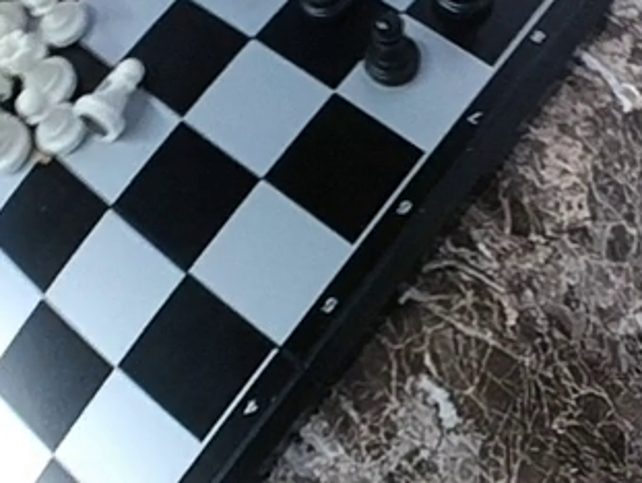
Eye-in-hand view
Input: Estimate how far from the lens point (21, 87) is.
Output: Roughly 20.9 cm.
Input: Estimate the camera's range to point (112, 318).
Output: Roughly 18.9 cm.
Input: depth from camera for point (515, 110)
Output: Roughly 19.1 cm.
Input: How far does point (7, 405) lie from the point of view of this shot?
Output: Roughly 18.8 cm.
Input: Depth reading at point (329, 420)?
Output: Roughly 18.9 cm.
